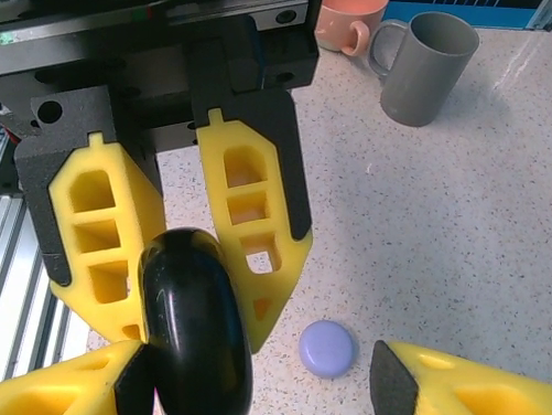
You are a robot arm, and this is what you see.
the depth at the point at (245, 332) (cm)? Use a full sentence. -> The distance from the camera to the point at (245, 332) is 9.8 centimetres.
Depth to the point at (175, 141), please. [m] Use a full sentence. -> The point at (175, 141) lies at roughly 0.161 metres from the camera.
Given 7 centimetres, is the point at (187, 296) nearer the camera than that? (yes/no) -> no
